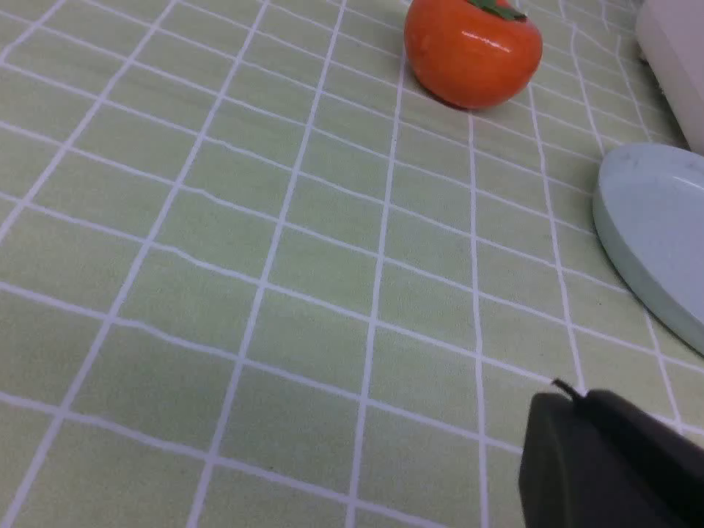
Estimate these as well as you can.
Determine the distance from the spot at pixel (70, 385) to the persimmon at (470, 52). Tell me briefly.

Around 28.1 centimetres.

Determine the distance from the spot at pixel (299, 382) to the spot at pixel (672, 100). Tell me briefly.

Around 40.6 centimetres.

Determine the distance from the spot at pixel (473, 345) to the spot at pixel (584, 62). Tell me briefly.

Around 36.1 centimetres.

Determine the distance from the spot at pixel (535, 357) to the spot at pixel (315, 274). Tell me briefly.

Around 10.1 centimetres.

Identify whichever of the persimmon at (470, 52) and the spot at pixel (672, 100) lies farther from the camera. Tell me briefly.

The spot at pixel (672, 100), by depth.

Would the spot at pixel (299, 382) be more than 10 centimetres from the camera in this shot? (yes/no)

Yes.

